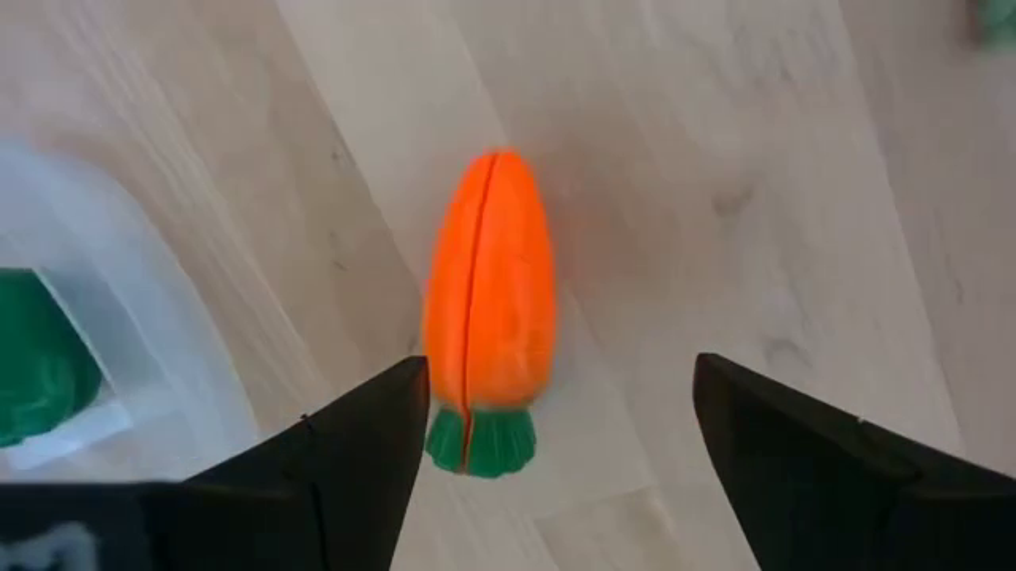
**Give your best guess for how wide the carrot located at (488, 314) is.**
34 mm

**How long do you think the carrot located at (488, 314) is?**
88 mm

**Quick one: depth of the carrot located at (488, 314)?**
130 mm

